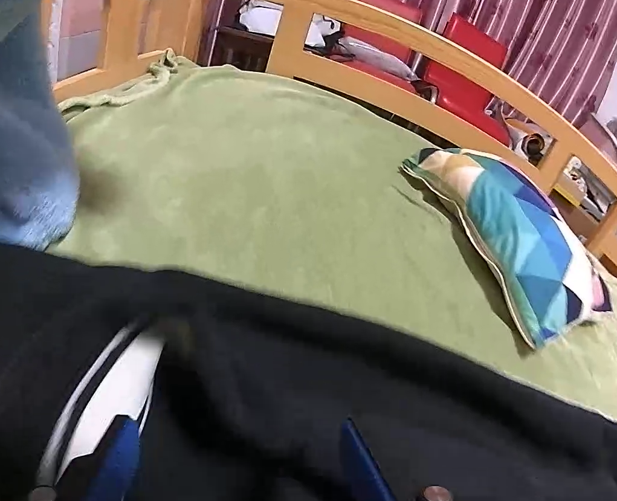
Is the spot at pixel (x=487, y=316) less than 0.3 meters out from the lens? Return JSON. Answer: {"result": false}
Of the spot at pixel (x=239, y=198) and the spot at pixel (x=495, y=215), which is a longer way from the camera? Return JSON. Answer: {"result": "spot at pixel (x=495, y=215)"}
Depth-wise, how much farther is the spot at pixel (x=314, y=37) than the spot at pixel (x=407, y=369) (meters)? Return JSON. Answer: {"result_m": 1.189}
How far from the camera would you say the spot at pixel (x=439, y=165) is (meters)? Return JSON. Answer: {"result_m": 0.551}
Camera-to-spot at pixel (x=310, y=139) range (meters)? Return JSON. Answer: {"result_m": 0.574}
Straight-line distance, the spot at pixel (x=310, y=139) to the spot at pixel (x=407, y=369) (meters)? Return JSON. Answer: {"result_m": 0.422}
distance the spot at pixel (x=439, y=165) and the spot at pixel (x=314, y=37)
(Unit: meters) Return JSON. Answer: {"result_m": 1.195}
